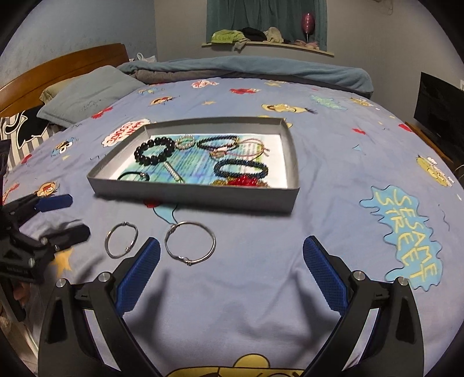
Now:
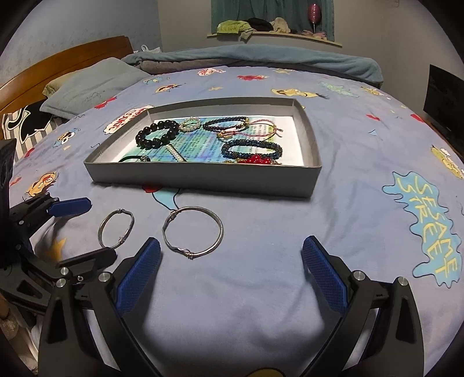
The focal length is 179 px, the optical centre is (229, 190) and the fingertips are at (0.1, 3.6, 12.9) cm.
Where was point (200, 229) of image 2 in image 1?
[197, 241]
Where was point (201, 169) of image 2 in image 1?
[196, 189]
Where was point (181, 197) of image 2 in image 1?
[179, 212]
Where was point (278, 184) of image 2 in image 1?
[262, 203]
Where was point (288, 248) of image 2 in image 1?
[271, 256]
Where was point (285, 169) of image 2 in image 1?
[268, 190]
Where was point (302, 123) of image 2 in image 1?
[288, 144]
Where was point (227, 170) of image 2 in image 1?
[218, 190]
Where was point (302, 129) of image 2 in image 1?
[287, 149]
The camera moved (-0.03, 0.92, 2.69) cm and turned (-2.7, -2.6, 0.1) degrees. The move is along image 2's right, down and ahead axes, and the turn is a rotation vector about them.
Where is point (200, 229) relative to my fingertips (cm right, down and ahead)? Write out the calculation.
Same point in image 1: (197, 241)
Lens distortion: small
Corrected for the turn = (197, 241) rotated by (2.7, 2.6, -0.1) degrees = (206, 232)
Disparity in x = 206 - 200 = 6 px, too small to triangulate
Depth by eye ≈ 13.7 cm
Right of the camera = (x - centre x) × depth / focal length = (200 - 229) × 13.7 / 179 = -2.2 cm
Down from the camera = (y - centre y) × depth / focal length = (229 - 190) × 13.7 / 179 = 3.0 cm
Offset = (right, down, depth) - fingertips = (-2.2, 3.0, 13.7) - (0.1, 3.6, 12.9) = (-2.3, -0.6, 0.8) cm
If I closed now, would that point be between the fingertips? maybe
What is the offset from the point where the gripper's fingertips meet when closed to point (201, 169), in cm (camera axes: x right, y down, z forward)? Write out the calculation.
Same point in image 1: (196, 189)
Lens distortion: small
Corrected for the turn = (196, 189) rotated by (2.7, 2.6, -0.1) degrees = (204, 181)
Disparity in y = 181 - 169 = 12 px
Pixels from centre = 181 - 190 = -9 px
Depth = (focal length × move down - pixels from centre × move ahead) / disparity = (179 × 0.92 - (-9) × 2.69) / 12 = (164.68 - (-24.21)) / 12 = 188.89 / 12 = 15.7 cm
Right of the camera = (x - centre x) × depth / focal length = (201 - 229) × 15.7 / 179 = -2.5 cm
Down from the camera = (y - centre y) × depth / focal length = (169 - 190) × 15.7 / 179 = -1.8 cm
Offset = (right, down, depth) - fingertips = (-2.5, -1.8, 15.7) - (0.1, 3.6, 12.9) = (-2.6, -5.4, 2.8) cm
If I closed now, would that point be between the fingertips? no
